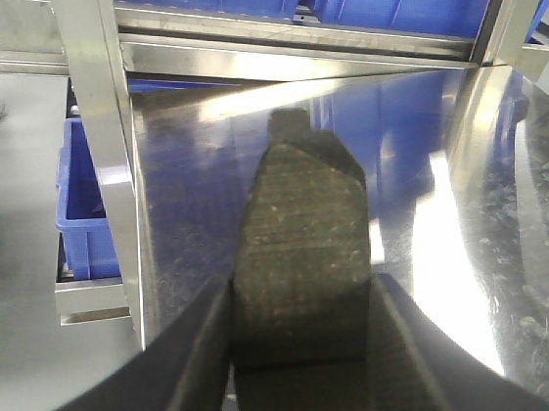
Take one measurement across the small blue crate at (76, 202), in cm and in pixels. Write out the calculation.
Real size ≈ 29.6 cm
Edge pixels: (62, 148), (96, 278)
Size in the image = √((96 - 62)² + (278 - 148)²) = 134 px
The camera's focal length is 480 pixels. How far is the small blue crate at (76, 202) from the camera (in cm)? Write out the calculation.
Depth = focal length × real size / size in the image = 480 × 29.6 / 134 = 106.0 cm
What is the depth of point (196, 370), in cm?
7.9
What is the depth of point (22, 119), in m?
2.02
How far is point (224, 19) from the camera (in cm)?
66.9
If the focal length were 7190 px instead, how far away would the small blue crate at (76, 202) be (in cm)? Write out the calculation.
Depth = focal length × real size / size in the image = 7190 × 29.6 / 134 = 1588.2 cm
